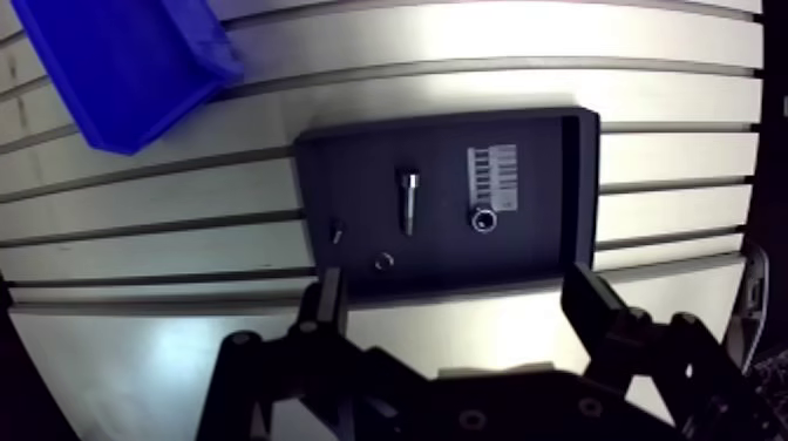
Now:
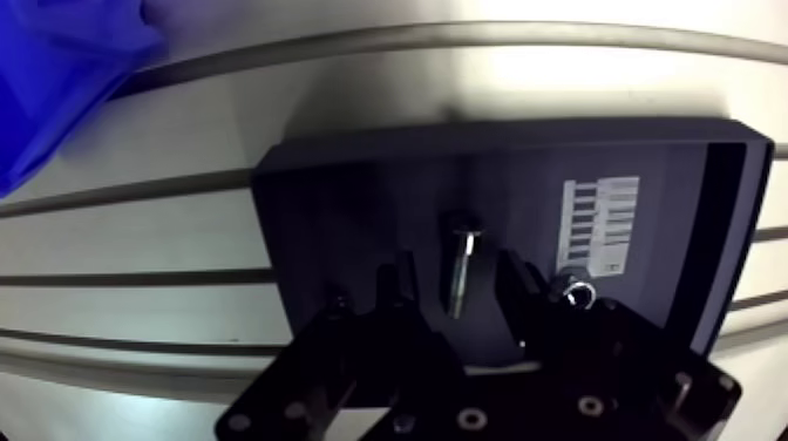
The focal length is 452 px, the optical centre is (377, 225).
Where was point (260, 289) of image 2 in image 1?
[290, 225]
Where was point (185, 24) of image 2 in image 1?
[255, 62]
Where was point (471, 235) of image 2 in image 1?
[413, 175]
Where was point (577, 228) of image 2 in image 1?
[480, 177]
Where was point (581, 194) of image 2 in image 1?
[479, 155]
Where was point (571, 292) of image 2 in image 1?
[480, 218]
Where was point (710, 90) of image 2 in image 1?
[562, 91]
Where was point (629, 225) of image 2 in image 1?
[514, 176]
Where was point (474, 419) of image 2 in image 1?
on the gripper
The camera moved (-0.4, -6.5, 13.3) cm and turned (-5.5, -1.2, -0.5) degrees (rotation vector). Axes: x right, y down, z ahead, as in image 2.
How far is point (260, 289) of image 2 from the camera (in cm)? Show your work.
In image 1: (290, 225)
Lens distortion: small
With the camera's turn undone = (290, 225) rotated by (5.5, 1.2, 0.5) degrees = (300, 181)
Shift in y = 181 - 289 = -108 px
Pixels from centre = 181 - 225 = -44 px
Depth = (focal length * move down - pixels from centre * move ahead) / shift = (452 * (-6.5) - (-44) * 13.3) / (-108) = (-2938 - (-585.2)) / (-108) = -2352.8 / (-108) = 21.8 cm
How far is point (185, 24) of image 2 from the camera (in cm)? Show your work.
In image 1: (255, 62)
Lens distortion: too large to triangulate
Estimated depth ≈ 15.2 cm
